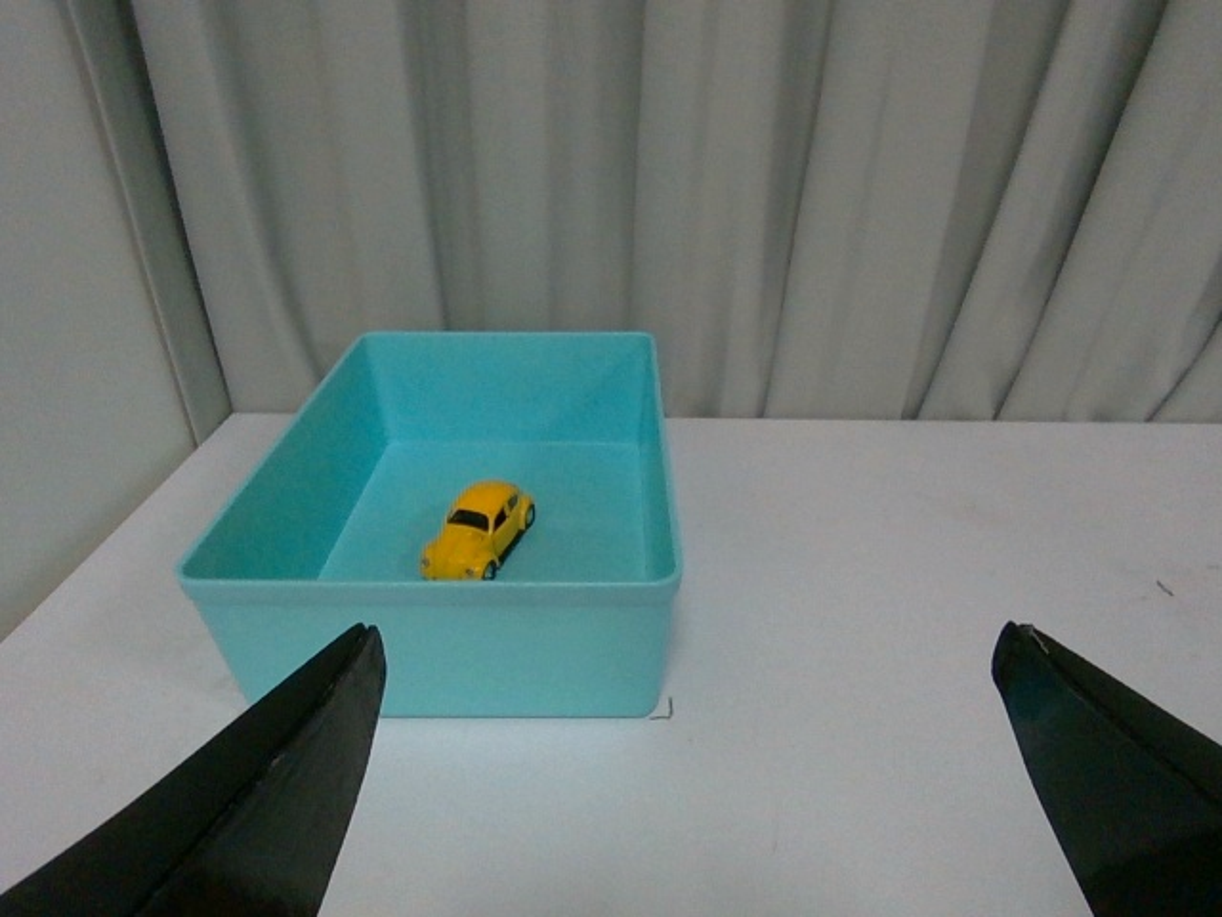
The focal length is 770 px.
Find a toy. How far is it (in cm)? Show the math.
Location: (489, 514)
Edge pixels: (447, 515), (505, 556)
Size in the image = sqrt((505 - 447)**2 + (556 - 515)**2) = 71 px
Real size ~ 4.6 cm
Distance from the camera = focal length * real size / size in the image = 770 * 4.6 / 71 = 49.9 cm
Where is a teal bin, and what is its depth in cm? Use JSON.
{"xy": [422, 415], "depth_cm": 62.8}
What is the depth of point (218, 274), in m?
0.607
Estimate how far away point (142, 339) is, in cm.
58.2
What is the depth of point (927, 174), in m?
0.562
